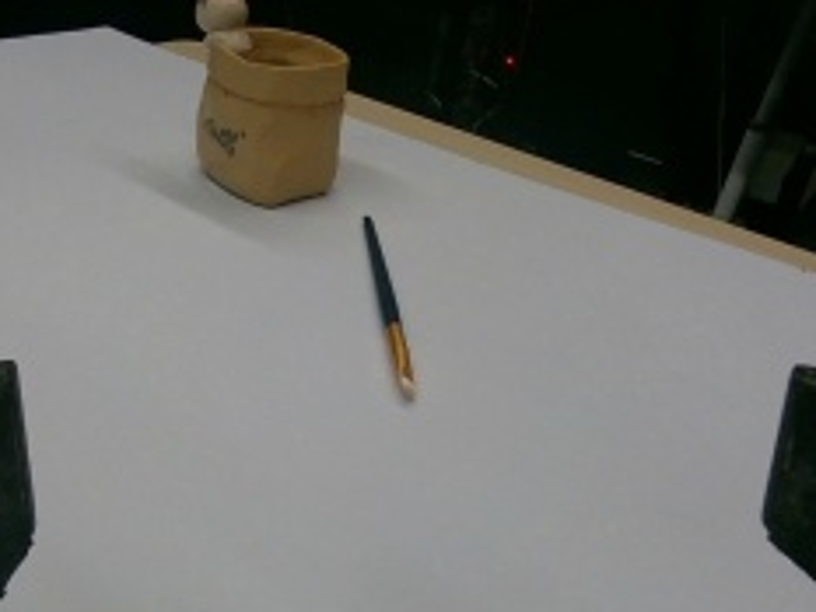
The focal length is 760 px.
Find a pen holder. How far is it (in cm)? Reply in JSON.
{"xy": [278, 82], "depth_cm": 37.3}
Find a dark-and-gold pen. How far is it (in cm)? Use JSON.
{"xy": [372, 236], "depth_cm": 38.3}
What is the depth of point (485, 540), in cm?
23.3
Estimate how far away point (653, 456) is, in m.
0.271
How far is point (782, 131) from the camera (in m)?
1.450
